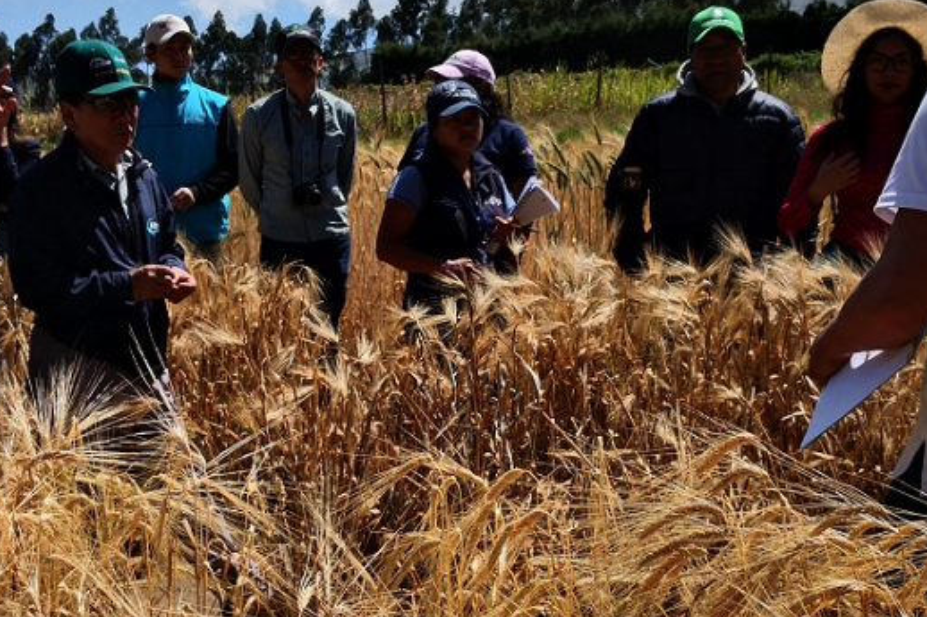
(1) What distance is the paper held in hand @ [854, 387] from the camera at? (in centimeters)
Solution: About 209.4 cm.
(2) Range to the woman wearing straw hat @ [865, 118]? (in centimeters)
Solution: 401.8 cm or so.
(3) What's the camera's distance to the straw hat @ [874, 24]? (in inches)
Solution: It's about 157.8 in away.
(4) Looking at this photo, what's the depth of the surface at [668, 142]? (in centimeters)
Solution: The camera is 448.6 cm from the surface at [668, 142].
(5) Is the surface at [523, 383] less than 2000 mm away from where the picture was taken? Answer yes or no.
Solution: no
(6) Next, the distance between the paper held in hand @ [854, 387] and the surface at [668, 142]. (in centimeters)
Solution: Roughly 249.0 cm.
